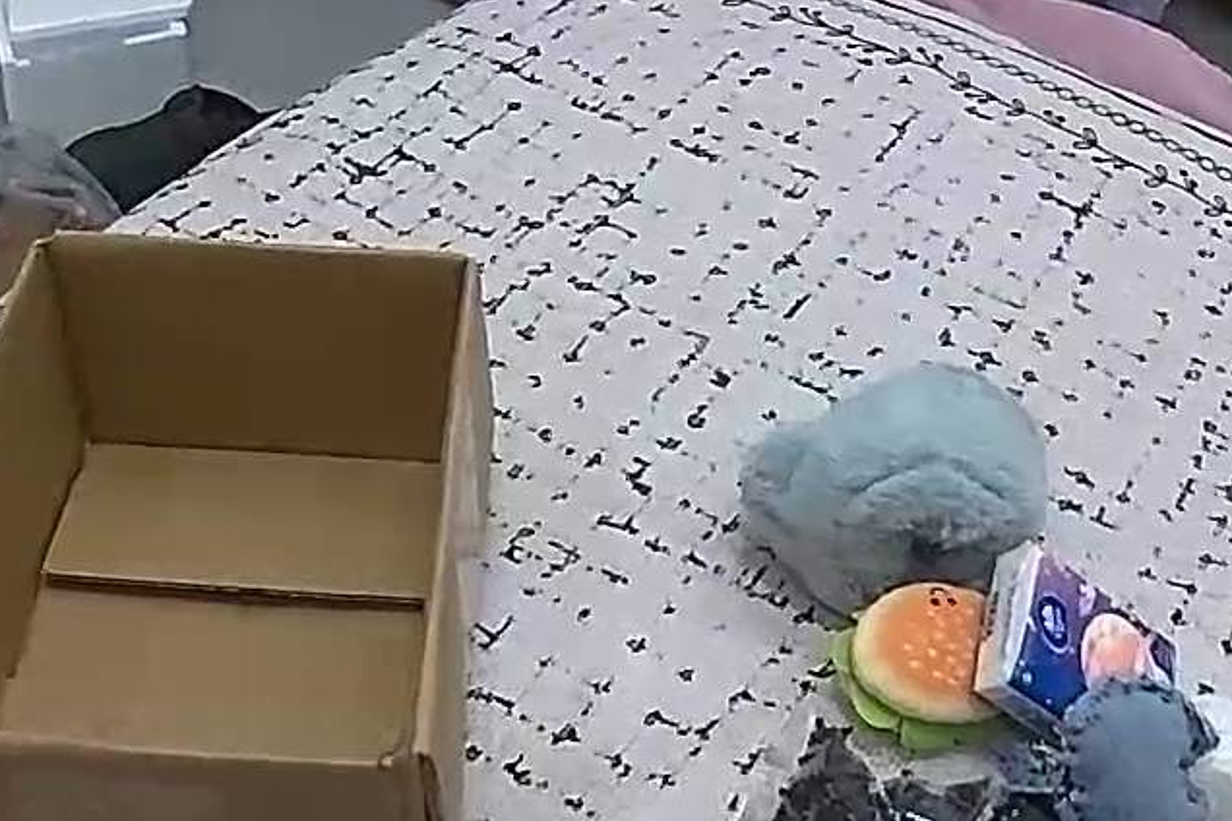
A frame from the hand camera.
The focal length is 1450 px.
(1) From this vantage point, how far off is the cardboard box at (161,634)? Round it.
Solution: Approx. 45 centimeters.
(2) From end to end, how long is the fluffy light-blue plush toy at (926,469)? Round it.
Solution: Approx. 10 centimeters.
(3) How far are the fluffy light-blue plush toy at (926,469) and the cardboard box at (161,634) from each other? Round it.
Solution: Approx. 25 centimeters.
